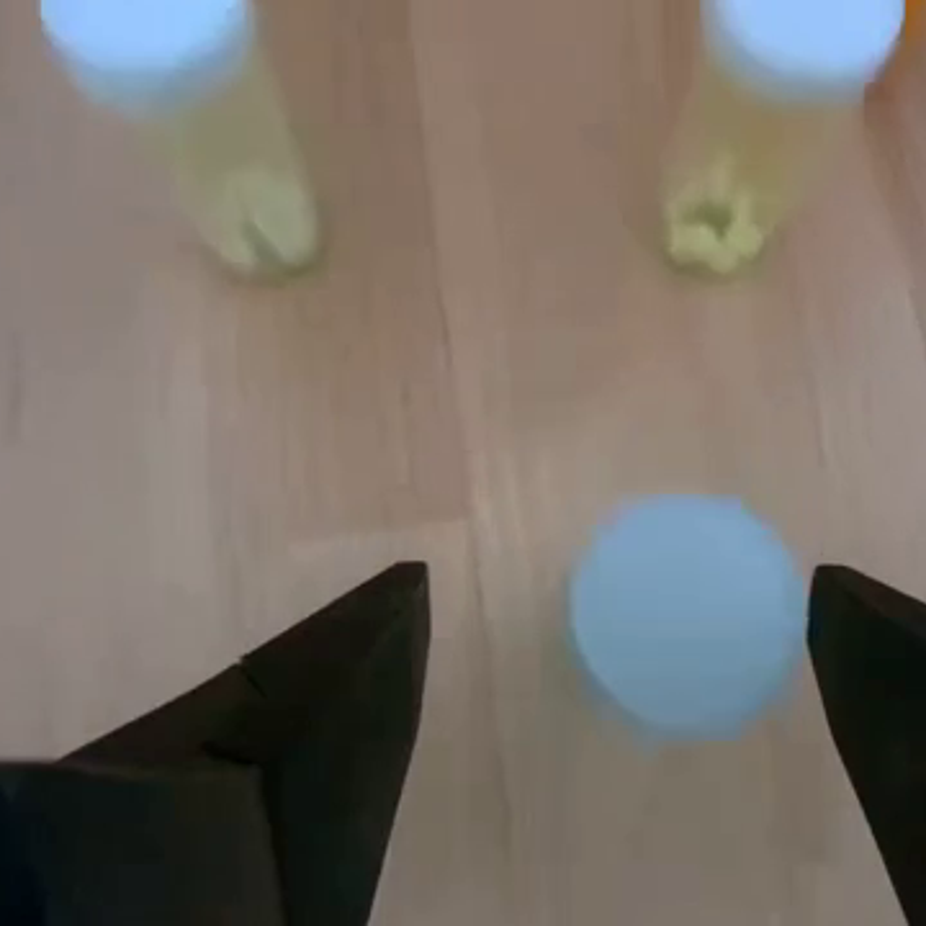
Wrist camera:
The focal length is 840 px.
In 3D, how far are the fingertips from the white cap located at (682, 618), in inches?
0.8
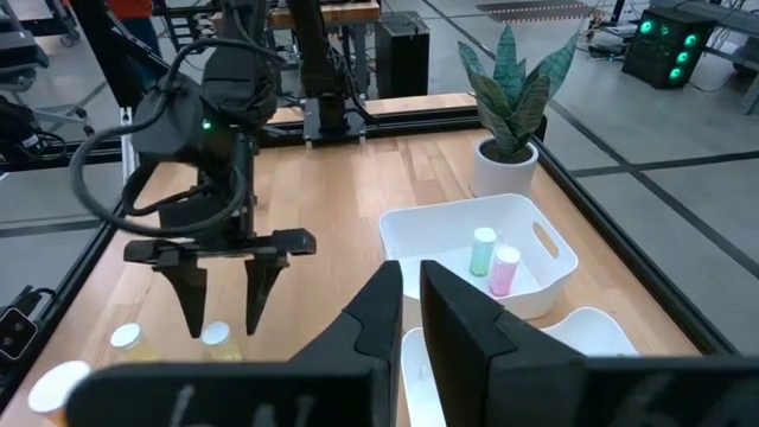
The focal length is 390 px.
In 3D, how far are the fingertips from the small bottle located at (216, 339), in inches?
12.4
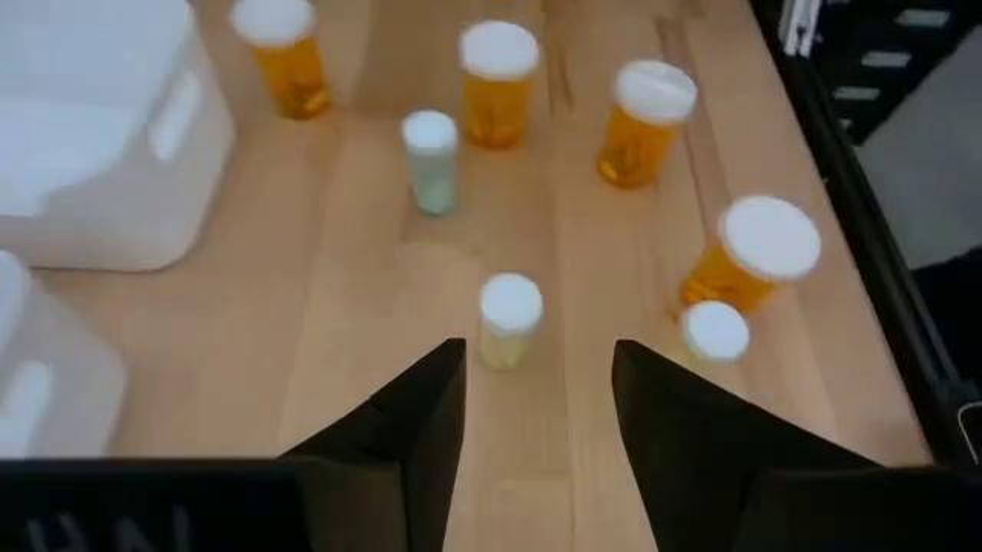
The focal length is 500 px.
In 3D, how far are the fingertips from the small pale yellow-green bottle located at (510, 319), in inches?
3.8
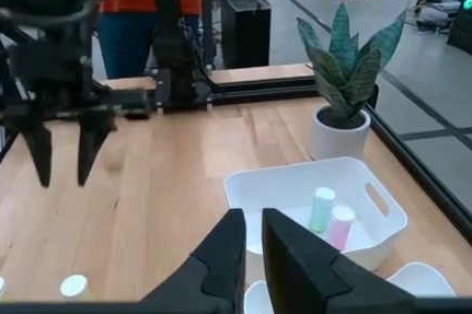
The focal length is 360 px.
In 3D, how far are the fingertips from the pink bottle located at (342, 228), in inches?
14.0
